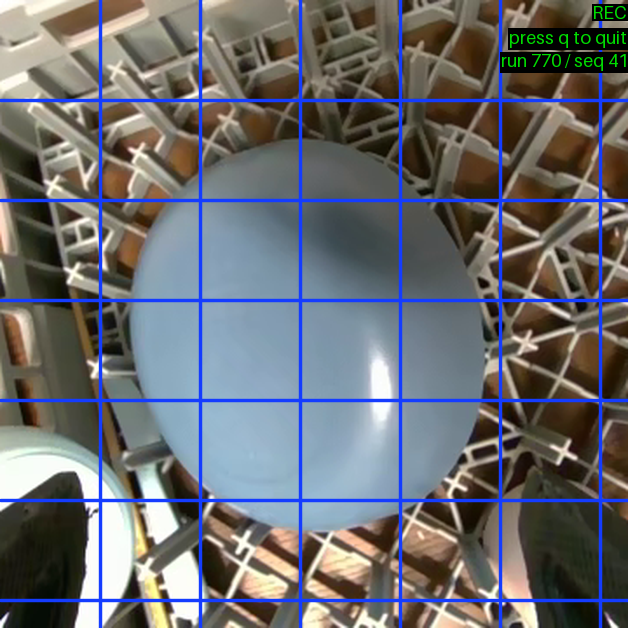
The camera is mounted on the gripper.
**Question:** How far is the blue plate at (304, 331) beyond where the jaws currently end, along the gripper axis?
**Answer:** 0.136m.

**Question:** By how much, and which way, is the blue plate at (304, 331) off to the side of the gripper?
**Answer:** Left by 0.002m.

